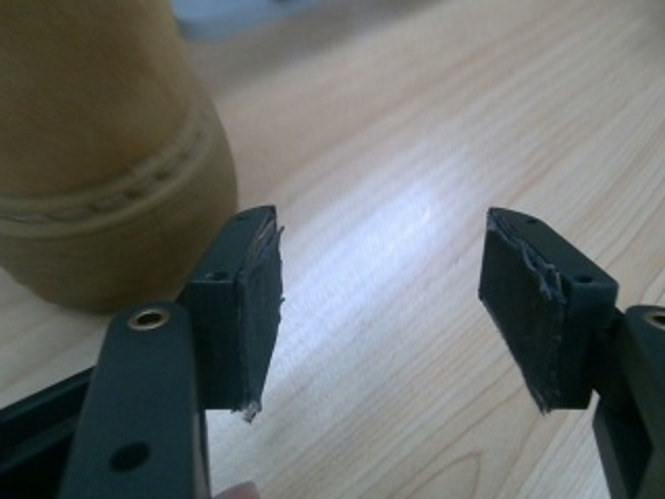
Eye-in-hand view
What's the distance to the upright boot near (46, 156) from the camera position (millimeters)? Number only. 111
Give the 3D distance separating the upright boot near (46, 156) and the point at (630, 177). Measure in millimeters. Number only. 244
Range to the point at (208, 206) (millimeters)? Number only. 153
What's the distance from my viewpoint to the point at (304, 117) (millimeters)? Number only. 216
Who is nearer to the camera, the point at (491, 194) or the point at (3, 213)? point at (3, 213)
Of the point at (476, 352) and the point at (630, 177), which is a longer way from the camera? point at (630, 177)
